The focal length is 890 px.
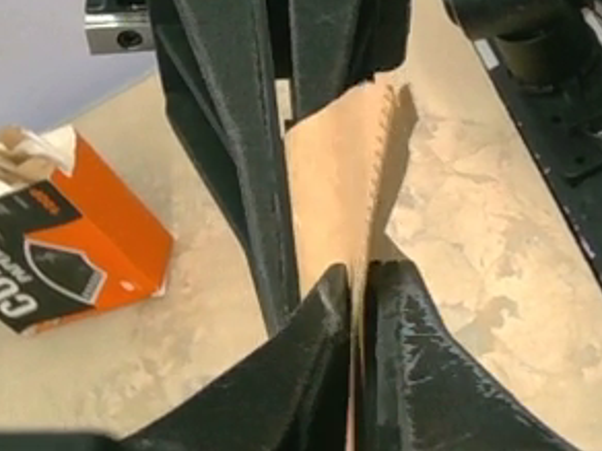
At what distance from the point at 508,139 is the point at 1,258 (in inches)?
14.81

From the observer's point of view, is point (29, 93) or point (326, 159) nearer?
point (326, 159)

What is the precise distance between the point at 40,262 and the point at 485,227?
0.325m

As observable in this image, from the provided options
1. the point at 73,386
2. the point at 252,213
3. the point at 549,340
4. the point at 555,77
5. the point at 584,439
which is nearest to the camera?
the point at 252,213

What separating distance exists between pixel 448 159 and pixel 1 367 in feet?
1.280

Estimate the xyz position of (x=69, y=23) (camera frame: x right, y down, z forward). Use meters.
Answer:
(-0.217, -0.193, 0.859)

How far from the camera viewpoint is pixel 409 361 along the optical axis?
0.335 ft

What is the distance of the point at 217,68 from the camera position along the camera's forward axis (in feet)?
0.537

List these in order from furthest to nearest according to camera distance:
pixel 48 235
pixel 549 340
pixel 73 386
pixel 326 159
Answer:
pixel 73 386
pixel 48 235
pixel 549 340
pixel 326 159

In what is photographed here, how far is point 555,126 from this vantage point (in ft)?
1.936

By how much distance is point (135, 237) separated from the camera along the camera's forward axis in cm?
68.1

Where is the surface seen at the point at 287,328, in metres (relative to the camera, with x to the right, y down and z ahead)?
(-0.001, 0.013, 0.118)

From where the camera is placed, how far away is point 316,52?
6.46 inches

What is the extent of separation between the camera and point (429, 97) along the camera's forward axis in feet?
2.210

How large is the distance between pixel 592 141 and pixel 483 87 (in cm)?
11.2

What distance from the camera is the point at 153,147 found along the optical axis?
799 mm

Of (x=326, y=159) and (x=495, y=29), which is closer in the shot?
(x=326, y=159)

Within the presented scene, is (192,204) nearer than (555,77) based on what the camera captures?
No

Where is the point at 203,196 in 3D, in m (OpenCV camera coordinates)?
(-0.077, -0.025, 0.738)

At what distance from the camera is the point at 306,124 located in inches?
6.09

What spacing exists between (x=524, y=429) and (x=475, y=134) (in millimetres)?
567

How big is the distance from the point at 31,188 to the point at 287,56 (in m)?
0.484

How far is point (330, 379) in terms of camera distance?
0.367 ft
